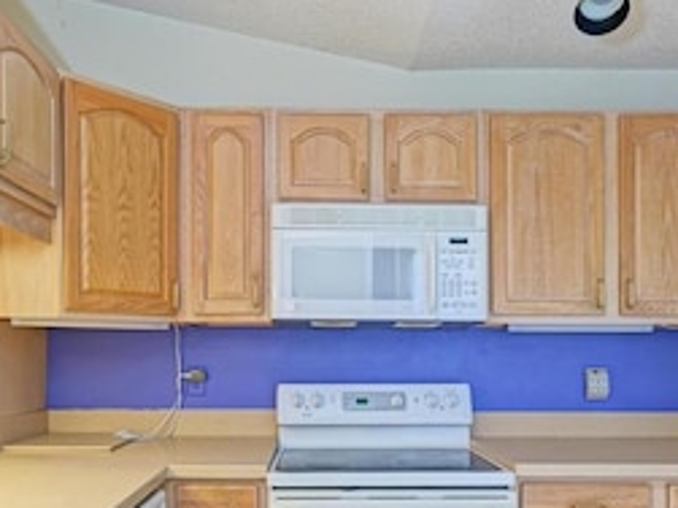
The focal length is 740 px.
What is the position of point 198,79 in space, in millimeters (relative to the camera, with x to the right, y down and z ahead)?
(-526, -621, 2831)

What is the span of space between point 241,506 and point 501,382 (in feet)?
3.81

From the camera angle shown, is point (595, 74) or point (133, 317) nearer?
point (133, 317)

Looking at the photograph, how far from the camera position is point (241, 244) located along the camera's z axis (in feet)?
8.30

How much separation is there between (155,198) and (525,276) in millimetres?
1266

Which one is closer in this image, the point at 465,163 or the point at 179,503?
the point at 179,503

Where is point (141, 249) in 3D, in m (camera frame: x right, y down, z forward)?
(-0.64, 0.00, 2.39)

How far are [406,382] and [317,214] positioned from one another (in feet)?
2.42

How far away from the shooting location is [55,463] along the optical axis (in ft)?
6.73

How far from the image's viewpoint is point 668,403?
2805 mm

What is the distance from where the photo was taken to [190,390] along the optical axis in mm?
2737

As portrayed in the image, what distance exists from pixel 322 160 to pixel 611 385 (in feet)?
4.53

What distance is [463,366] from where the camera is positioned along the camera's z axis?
2.79m

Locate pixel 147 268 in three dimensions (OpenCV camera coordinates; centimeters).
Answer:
(-63, 6, 240)

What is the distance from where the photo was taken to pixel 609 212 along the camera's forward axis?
2.59 m

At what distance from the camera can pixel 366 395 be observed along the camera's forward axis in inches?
103

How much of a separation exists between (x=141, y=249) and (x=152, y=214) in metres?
0.12

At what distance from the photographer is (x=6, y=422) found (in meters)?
2.34

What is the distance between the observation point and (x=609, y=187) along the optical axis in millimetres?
2603

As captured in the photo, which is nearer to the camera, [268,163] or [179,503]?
[179,503]

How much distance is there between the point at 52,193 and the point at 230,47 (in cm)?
101
